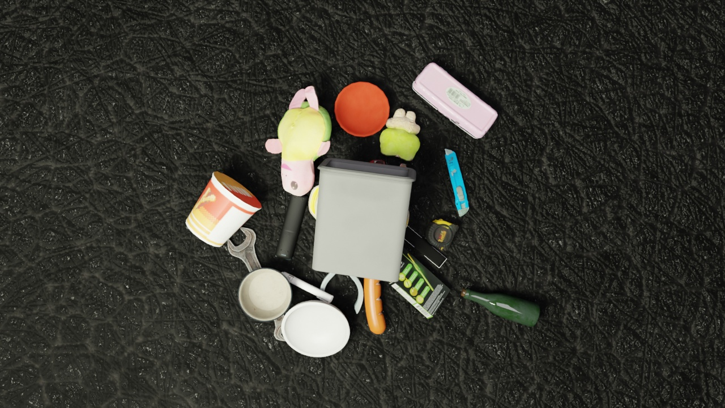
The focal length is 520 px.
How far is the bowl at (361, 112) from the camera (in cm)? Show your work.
Edges: (334, 109), (389, 109)
Physical span ≈ 12.5 cm
Apparent span = 389 - 334 = 55 px
Distance from the camera = focal length × physical span / apparent span = 520 × 12.5 / 55 = 118.2 cm
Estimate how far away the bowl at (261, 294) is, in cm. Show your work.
Edges: (237, 294), (292, 294)
Physical span ≈ 11.9 cm
Apparent span = 292 - 237 = 55 px
Distance from the camera = focal length × physical span / apparent span = 520 × 11.9 / 55 = 112.5 cm
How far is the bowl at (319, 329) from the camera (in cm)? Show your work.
Edges: (280, 329), (350, 329)
Physical span ≈ 15.3 cm
Apparent span = 350 - 280 = 70 px
Distance from the camera = focal length × physical span / apparent span = 520 × 15.3 / 70 = 113.7 cm
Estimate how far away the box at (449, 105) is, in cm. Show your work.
Edges: (419, 73), (489, 128)
Physical span ≈ 20.2 cm
Apparent span = √((489 - 419)² + (128 - 73)²) = 89 px
Distance from the camera = focal length × physical span / apparent span = 520 × 20.2 / 89 = 118.0 cm
